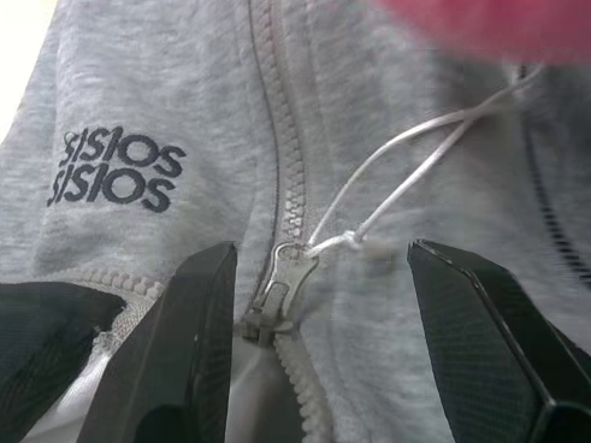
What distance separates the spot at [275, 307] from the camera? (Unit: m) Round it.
~0.12 m
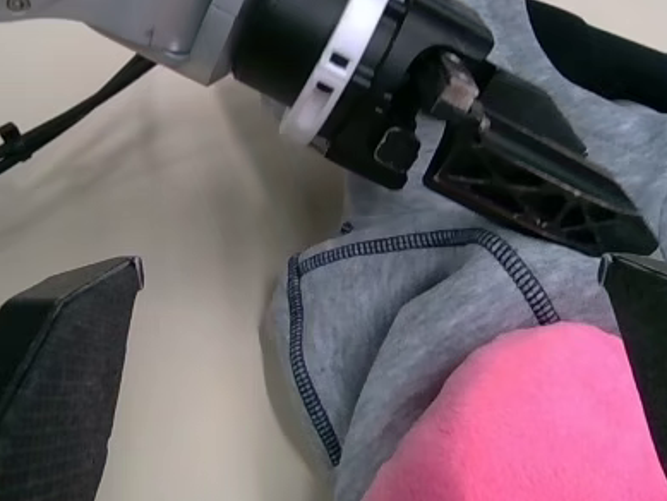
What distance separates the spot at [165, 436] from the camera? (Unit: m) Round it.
~0.23 m
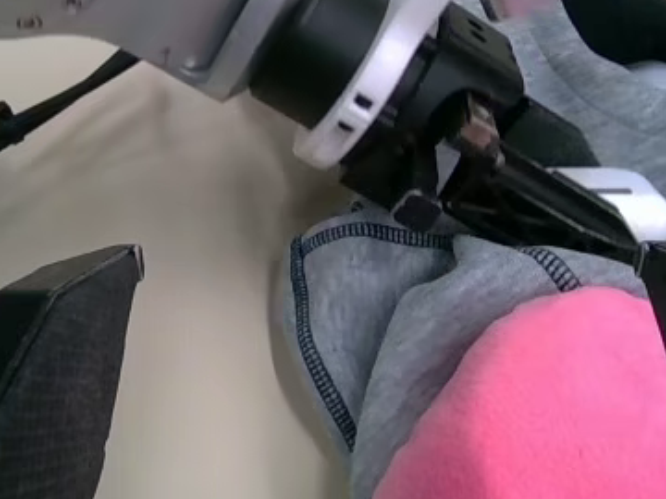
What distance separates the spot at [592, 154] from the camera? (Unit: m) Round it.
~0.26 m
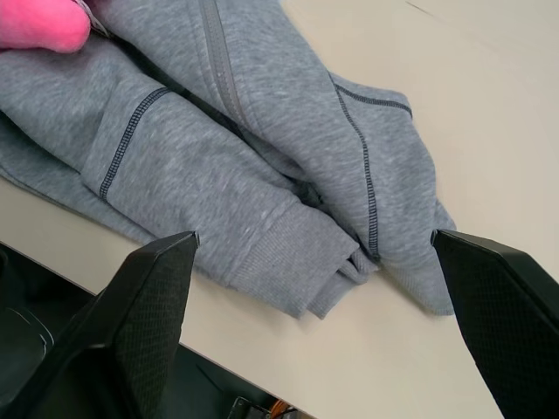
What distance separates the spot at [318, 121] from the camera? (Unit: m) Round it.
~0.19 m
